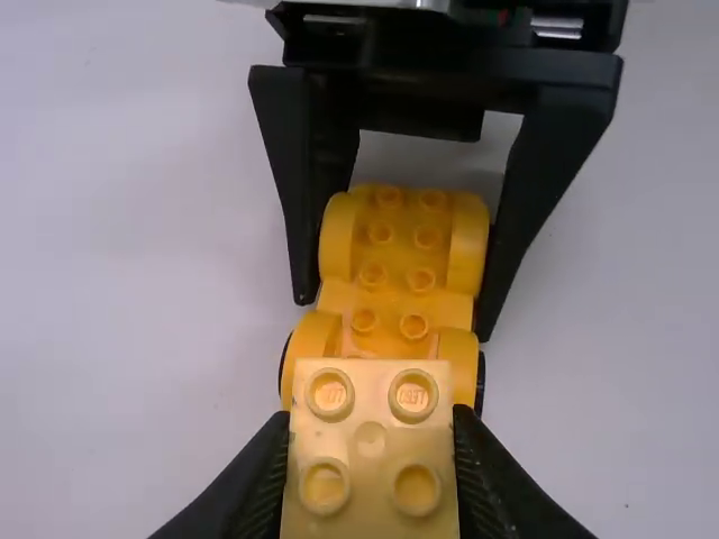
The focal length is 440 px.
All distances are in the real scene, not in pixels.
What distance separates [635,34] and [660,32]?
1.2 cm

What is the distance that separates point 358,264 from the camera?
14.5 cm

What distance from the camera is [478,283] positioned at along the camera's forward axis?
0.136 metres

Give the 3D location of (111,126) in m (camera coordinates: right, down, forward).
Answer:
(-0.144, -0.083, 0.243)

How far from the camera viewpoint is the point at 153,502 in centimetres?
14.6

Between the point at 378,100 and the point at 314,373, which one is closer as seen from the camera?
the point at 314,373

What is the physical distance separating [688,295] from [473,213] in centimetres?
8.9

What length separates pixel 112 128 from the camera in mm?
242

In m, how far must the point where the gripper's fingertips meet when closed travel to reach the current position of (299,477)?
0.021

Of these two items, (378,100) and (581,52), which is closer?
(581,52)

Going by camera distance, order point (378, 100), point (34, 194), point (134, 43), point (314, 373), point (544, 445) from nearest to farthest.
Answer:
point (314, 373), point (544, 445), point (378, 100), point (34, 194), point (134, 43)

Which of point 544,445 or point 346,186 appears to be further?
point 346,186

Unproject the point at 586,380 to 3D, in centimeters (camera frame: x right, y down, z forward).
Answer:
(7.4, 3.6, 14.8)

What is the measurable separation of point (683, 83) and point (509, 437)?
7.41 inches

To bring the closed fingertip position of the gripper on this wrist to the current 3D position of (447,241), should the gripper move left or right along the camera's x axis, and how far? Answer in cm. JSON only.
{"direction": "right", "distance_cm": 2.5}

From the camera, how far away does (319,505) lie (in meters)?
0.077

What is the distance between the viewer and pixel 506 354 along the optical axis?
156 mm

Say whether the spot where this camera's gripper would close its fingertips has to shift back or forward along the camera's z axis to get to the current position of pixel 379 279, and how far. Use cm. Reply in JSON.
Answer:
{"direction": "forward", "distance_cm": 4.8}

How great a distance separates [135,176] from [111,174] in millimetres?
14

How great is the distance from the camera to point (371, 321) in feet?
0.449

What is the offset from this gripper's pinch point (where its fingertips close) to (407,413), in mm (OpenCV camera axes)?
(7, -8, -13)

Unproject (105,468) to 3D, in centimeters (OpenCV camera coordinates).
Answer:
(-9.3, 6.9, 15.3)

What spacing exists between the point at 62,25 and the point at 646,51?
367mm

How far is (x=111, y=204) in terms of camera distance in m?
0.214

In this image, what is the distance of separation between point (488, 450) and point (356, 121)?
13.5 cm

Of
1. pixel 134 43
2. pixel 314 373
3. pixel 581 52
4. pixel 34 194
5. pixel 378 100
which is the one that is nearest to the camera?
pixel 314 373

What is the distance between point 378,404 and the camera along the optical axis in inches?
3.34
